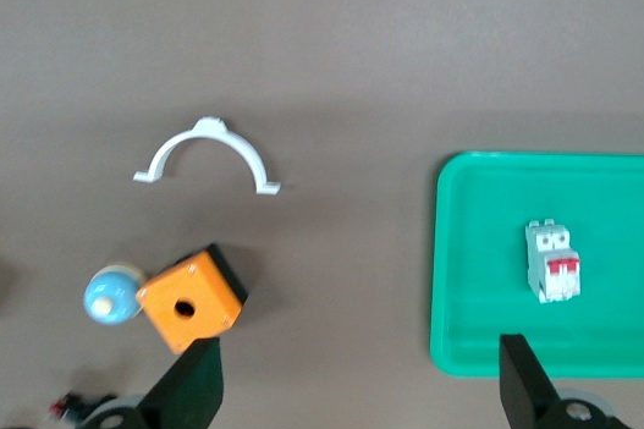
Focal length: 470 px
Which side of the fingers is the green tray at (488, 341) on, and how far over?
1) 13.0 cm left
2) 13.0 cm right
-> 2
How much further along its pointing direction must the tool tip go to reach the level of the green tray at (488, 341)?
1) 17.6 cm
2) 3.8 cm
3) 8.1 cm
4) 38.0 cm
-> 4
